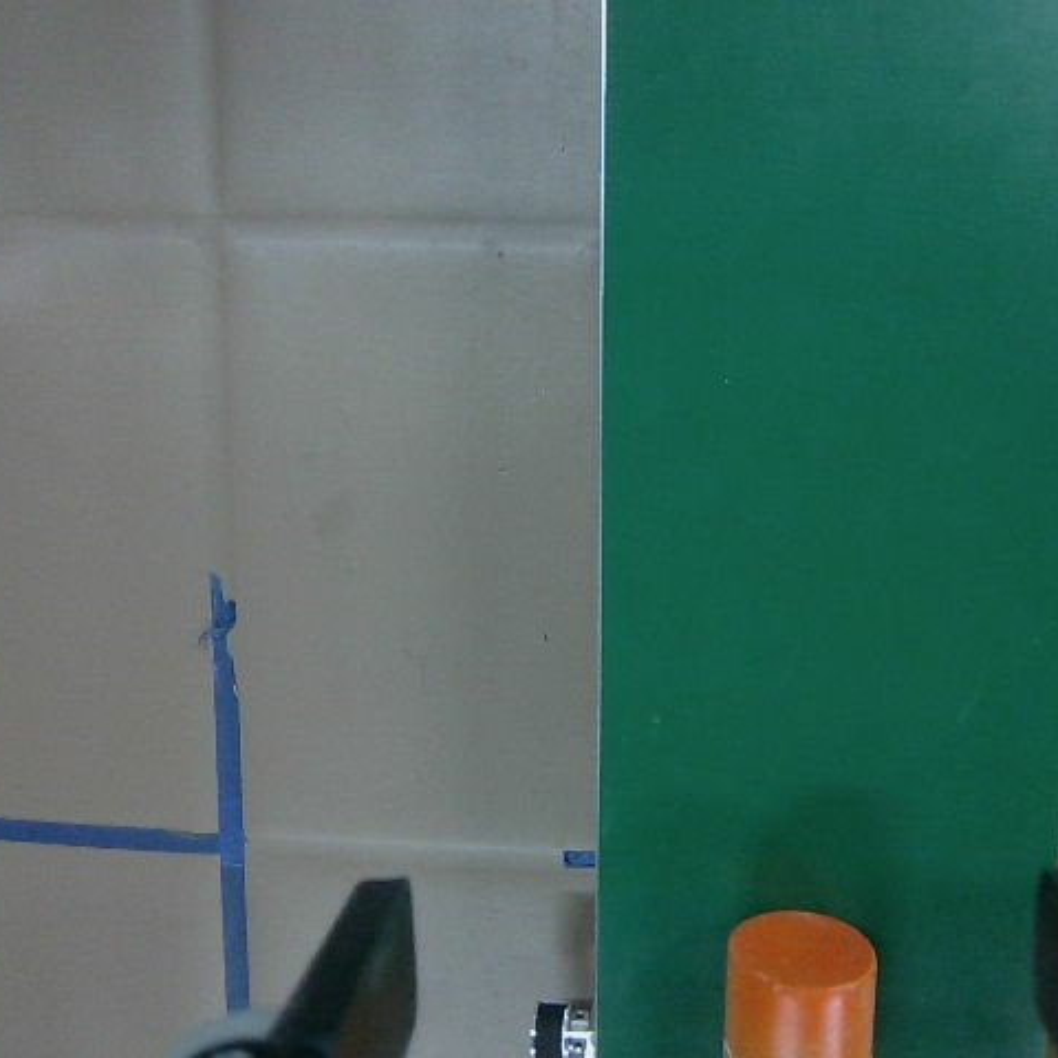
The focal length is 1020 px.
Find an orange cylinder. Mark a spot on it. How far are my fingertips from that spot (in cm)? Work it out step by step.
Where the fingertips would meet: at (721, 905), depth ~ 16.0 cm
Orange cylinder: at (803, 968), depth ~ 31.3 cm
Forward = object depth - fingertip depth = 31.3 - 16.0 = 15.3 cm
Right of the fingertips ~ 3.6 cm
Down from the fingertips ~ 7.7 cm
Distance = sqrt(forward**2 + right**2 + down**2) = sqrt(15.3**2 + 3.6**2 + 7.7**2) = 17.5 cm
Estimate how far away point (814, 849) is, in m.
0.328
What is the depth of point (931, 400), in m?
0.307
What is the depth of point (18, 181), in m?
0.390
